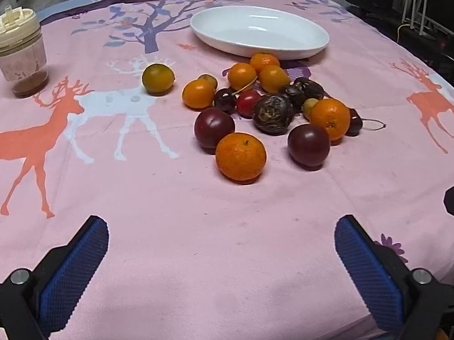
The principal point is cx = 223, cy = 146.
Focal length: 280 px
> Provide the 3D position vector of the lidded jar in the camera's frame, axes x right, y down, z forward, in cm.
(-27.7, -12.5, 29.0)
